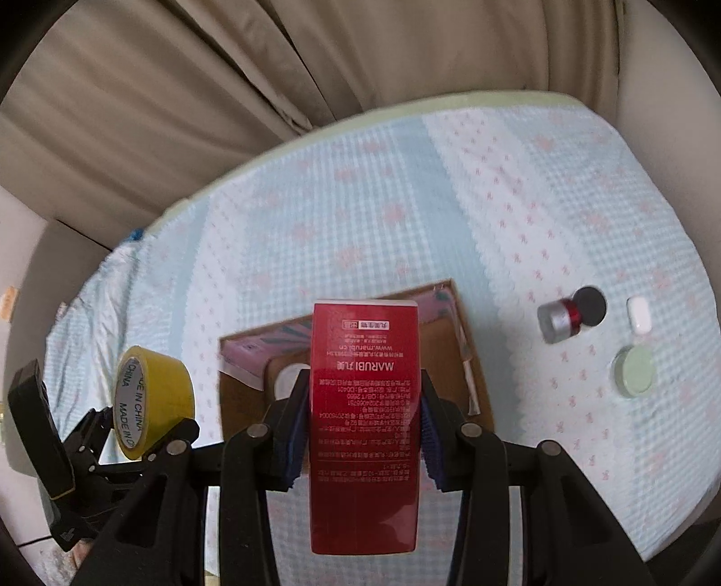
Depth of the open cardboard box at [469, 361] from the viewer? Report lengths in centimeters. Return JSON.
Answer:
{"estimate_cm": 25}
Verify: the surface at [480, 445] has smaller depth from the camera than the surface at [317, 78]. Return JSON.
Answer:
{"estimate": true}
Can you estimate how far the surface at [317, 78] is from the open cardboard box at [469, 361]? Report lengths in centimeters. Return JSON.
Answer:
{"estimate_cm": 77}
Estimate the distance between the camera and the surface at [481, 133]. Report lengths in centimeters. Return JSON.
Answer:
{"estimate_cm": 44}
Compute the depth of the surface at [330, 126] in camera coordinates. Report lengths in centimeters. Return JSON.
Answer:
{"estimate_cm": 60}
